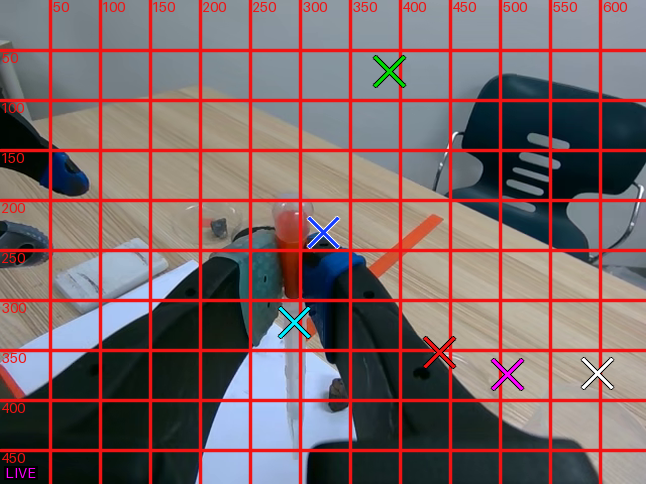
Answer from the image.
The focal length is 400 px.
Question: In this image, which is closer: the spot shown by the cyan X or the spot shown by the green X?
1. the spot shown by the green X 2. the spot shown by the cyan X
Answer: 2

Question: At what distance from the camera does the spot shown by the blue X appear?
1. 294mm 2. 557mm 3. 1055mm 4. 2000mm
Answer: 2

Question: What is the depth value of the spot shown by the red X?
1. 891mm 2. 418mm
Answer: 2

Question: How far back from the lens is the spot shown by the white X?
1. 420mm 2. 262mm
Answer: 1

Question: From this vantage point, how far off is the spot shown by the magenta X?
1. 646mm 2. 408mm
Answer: 2

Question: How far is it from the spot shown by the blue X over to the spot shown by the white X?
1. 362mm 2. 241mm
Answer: 1

